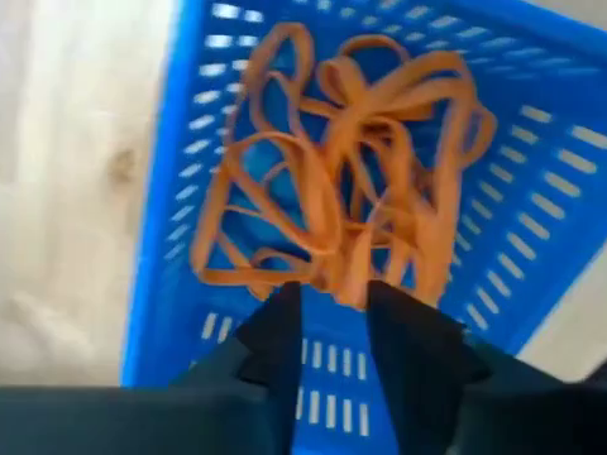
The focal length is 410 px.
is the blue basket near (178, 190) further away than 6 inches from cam no
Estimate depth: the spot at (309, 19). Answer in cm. 12.8 centimeters, roughly.
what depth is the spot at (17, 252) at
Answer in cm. The camera is 17.8 centimeters from the spot at (17, 252).
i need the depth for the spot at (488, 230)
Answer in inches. Roughly 5.5 inches.
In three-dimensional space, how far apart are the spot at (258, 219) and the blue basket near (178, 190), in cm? Roughly 5.3 centimeters in a straight line.
